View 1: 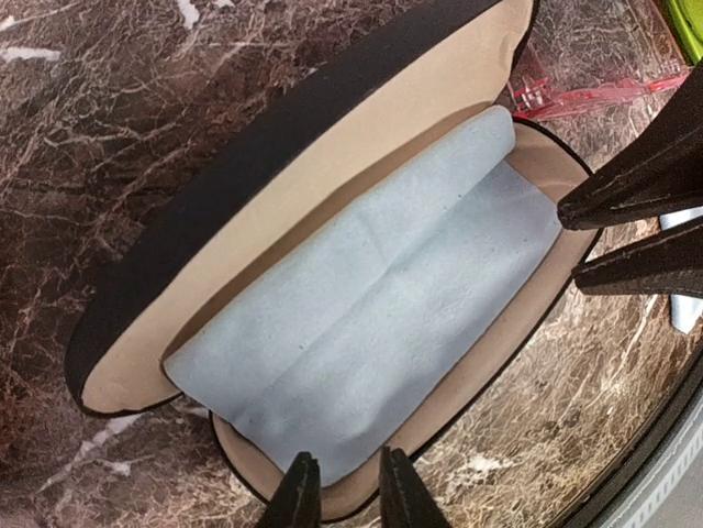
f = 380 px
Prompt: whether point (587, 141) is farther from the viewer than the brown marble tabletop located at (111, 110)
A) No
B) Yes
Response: B) Yes

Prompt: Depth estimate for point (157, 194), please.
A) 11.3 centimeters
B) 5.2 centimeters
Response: A) 11.3 centimeters

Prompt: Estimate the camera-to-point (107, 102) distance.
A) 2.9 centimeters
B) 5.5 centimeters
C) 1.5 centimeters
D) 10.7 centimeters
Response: D) 10.7 centimeters

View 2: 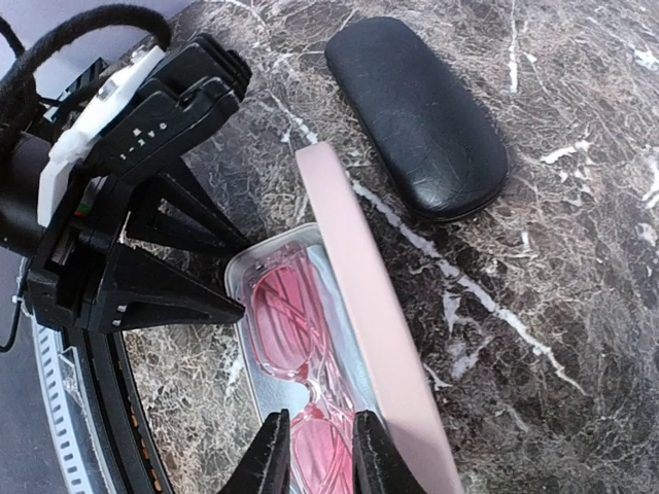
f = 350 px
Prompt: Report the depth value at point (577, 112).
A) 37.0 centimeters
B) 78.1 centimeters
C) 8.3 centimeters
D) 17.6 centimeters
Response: D) 17.6 centimeters

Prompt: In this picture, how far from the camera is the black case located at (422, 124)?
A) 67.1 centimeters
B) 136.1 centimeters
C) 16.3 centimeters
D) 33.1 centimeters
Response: C) 16.3 centimeters

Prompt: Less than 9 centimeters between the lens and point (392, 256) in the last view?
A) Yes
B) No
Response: B) No

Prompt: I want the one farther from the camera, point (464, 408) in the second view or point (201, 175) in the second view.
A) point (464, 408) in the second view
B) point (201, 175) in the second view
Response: B) point (201, 175) in the second view

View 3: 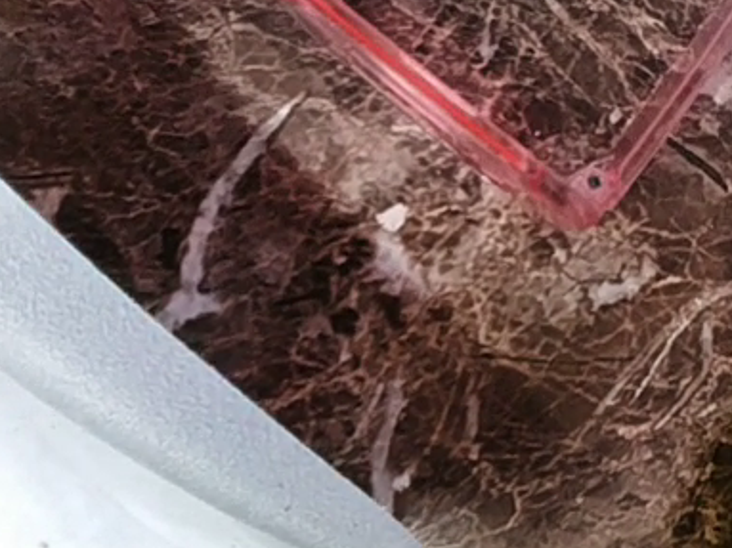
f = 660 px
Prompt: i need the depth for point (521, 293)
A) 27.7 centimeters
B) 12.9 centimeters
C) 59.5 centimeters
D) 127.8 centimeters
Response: B) 12.9 centimeters

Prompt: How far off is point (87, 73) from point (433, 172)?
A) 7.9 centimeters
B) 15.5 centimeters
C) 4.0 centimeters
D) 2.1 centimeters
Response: A) 7.9 centimeters

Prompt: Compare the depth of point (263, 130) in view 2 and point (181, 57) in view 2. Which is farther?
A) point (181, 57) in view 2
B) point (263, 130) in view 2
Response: B) point (263, 130) in view 2

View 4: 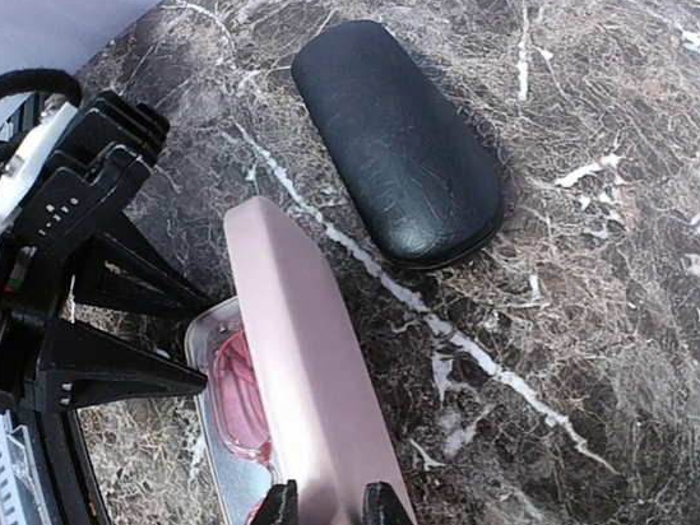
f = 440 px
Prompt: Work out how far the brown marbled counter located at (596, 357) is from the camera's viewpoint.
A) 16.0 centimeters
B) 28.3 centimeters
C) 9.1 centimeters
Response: A) 16.0 centimeters

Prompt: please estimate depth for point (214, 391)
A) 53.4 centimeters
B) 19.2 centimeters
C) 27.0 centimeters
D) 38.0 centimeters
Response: B) 19.2 centimeters

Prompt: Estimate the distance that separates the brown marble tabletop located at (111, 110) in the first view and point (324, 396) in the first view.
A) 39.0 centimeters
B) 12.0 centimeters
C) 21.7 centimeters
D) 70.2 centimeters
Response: B) 12.0 centimeters

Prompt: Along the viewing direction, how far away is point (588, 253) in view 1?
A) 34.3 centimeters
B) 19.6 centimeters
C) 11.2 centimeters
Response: C) 11.2 centimeters

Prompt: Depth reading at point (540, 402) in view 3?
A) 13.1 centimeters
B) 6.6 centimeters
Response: A) 13.1 centimeters

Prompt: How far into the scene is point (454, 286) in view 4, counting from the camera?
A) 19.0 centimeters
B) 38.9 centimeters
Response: A) 19.0 centimeters

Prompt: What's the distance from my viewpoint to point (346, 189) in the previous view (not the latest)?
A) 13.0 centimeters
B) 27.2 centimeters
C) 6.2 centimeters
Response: A) 13.0 centimeters

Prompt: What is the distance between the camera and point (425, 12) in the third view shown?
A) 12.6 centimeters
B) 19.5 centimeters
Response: A) 12.6 centimeters

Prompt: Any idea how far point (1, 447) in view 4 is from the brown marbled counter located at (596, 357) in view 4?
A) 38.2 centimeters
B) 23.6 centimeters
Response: A) 38.2 centimeters

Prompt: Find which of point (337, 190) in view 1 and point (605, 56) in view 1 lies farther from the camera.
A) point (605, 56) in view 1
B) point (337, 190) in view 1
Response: A) point (605, 56) in view 1

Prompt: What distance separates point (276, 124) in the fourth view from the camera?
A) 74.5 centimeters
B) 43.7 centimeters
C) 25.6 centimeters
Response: C) 25.6 centimeters

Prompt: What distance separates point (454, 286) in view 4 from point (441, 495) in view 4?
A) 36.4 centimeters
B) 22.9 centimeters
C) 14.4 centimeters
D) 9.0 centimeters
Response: D) 9.0 centimeters

